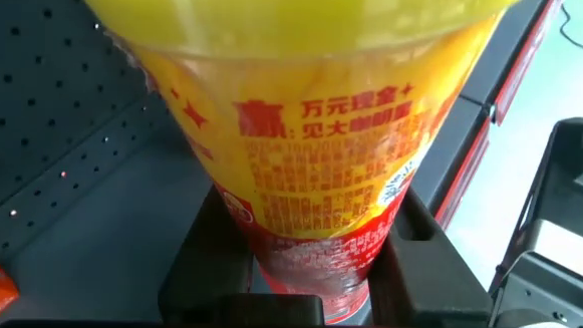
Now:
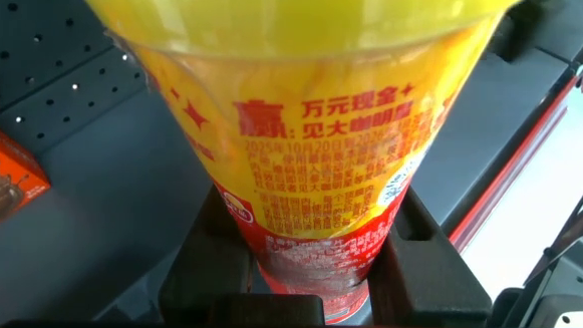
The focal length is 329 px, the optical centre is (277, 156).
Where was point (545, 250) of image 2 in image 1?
[496, 267]
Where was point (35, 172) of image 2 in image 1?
[2, 284]
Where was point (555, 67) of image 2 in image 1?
[472, 110]
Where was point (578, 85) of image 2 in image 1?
[494, 121]
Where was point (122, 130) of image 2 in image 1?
[88, 225]
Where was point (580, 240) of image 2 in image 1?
[523, 255]
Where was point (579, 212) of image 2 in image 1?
[520, 227]
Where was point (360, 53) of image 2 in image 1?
on the gripper
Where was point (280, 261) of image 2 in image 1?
on the gripper
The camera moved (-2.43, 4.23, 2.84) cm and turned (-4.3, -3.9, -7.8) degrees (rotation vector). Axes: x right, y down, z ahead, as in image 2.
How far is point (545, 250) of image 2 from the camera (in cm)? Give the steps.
Same point in image 1: (496, 267)
Lens distortion: small
Corrected for the turn = (496, 267) rotated by (4.3, 3.9, 7.8) degrees = (507, 275)
Shift in x = 507 − 545 = -38 px
Pixels from centre = 507 − 277 = 230 px
Depth = (focal length × move right − pixels from centre × move ahead) / shift = (329 × (-2.43) − 230 × 2.84) / (-38) = (-799.47 − 653.2) / (-38) = -1452.67 / (-38) = 38.2 cm
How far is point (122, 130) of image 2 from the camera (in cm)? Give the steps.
Same point in image 1: (88, 225)
Lens distortion: small
Corrected for the turn = (88, 225) rotated by (4.3, 3.9, 7.8) degrees = (113, 174)
Shift in y = 174 − 130 = 44 px
Pixels from centre = 174 − 156 = 18 px
Depth = (focal length × move down − pixels from centre × move ahead) / shift = (329 × 4.23 − 18 × 2.84) / 44 = (1391.67 − 51.12) / 44 = 1340.55 / 44 = 30.5 cm
